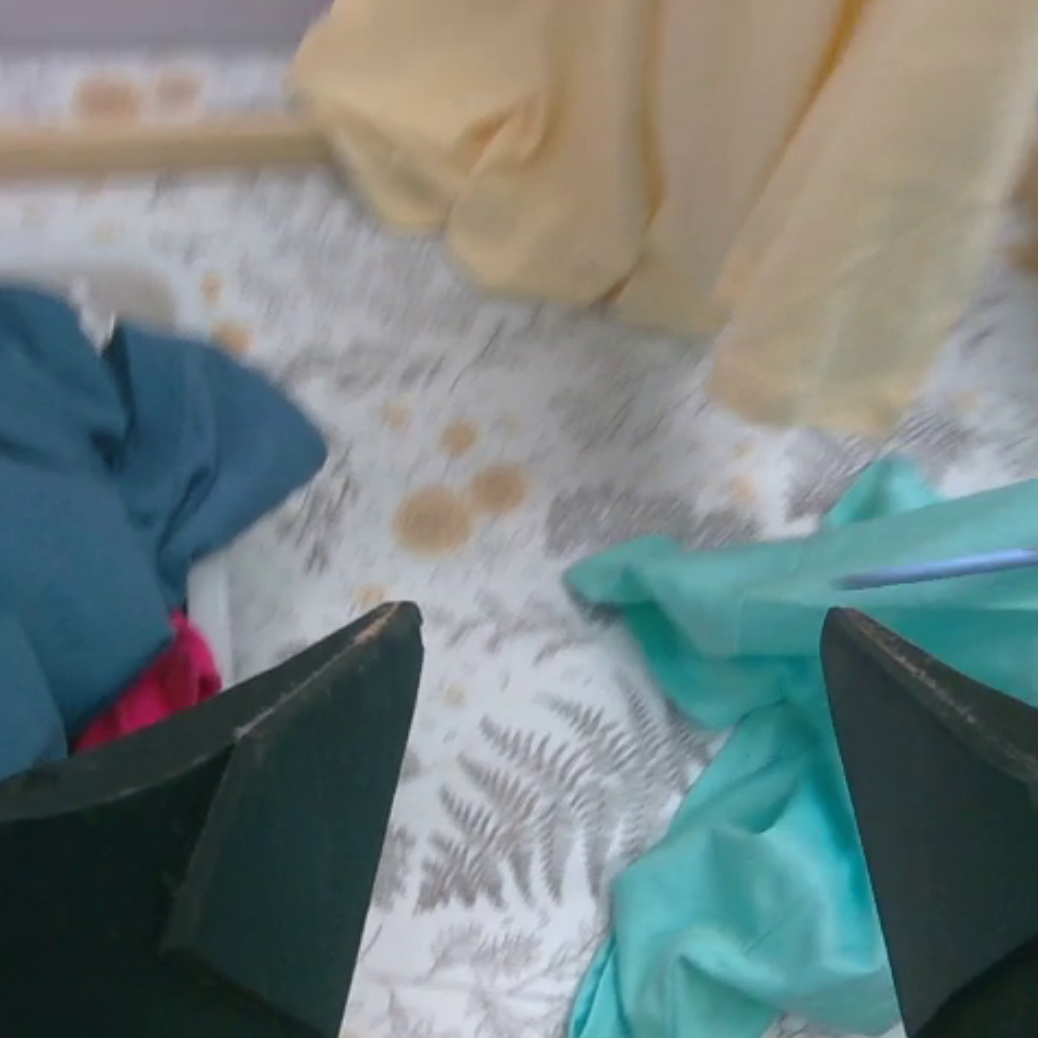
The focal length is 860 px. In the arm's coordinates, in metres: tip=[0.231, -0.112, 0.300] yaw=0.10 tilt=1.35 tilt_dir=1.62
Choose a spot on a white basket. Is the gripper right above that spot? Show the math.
White basket: pixel (127, 285)
Spot straight below the gripper: (484, 831)
Gap right in the picture ≈ -0.179 m
Gap up in the picture ≈ 0.206 m
Picture right, in the arm's axes = (cos(yaw), sin(yaw)) = (cos(0.10), sin(0.10)) = (0.995, 0.100)
Picture up, in the arm's axes = (-sin(yaw), cos(yaw)) = (-0.100, 0.995)
Move = gap right * picture right + gap up * picture up = -0.179 * (0.995, 0.100) + 0.206 * (-0.100, 0.995) = (-0.199, 0.187) m
Target = tip + move = (0.231, -0.112) + (-0.199, 0.187) = (0.032, 0.075) m
Length of the move = sqrt((-0.199)^2 + 0.187^2) = 0.273 m
Lined up (within 0.02 m)? 0.273 >= 0.02, so no
